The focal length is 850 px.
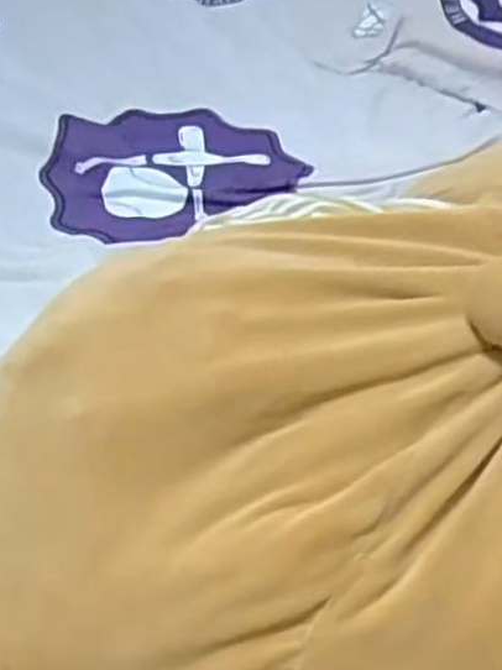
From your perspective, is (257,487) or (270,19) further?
(270,19)

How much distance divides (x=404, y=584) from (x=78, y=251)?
683mm

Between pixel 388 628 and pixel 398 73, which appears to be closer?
pixel 388 628

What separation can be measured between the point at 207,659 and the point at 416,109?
0.995 m

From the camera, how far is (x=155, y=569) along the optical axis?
45.3cm

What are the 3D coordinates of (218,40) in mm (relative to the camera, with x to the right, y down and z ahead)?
(-52, -472, 1344)

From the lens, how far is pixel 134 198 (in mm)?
1085

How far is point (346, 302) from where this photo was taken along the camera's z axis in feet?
1.630

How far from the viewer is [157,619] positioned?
449mm

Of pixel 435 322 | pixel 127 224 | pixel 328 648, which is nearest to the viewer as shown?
pixel 328 648

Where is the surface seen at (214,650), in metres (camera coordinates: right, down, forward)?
(-0.018, 0.162, 0.445)

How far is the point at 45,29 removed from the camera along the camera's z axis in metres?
1.263

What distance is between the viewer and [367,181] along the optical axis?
44.22 inches

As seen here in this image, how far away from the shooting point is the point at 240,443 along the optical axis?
46.3 centimetres

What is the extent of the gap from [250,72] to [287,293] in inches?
34.56

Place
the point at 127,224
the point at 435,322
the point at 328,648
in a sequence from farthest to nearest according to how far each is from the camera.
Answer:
the point at 127,224, the point at 435,322, the point at 328,648

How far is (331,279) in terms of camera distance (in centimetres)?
50.4

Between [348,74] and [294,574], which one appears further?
[348,74]

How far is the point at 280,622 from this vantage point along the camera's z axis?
0.431 meters

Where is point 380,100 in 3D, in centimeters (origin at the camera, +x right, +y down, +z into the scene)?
(19.8, -35.9, 127.7)

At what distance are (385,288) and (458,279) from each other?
0.045 metres

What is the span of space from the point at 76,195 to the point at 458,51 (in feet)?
2.063

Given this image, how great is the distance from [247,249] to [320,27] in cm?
97.5
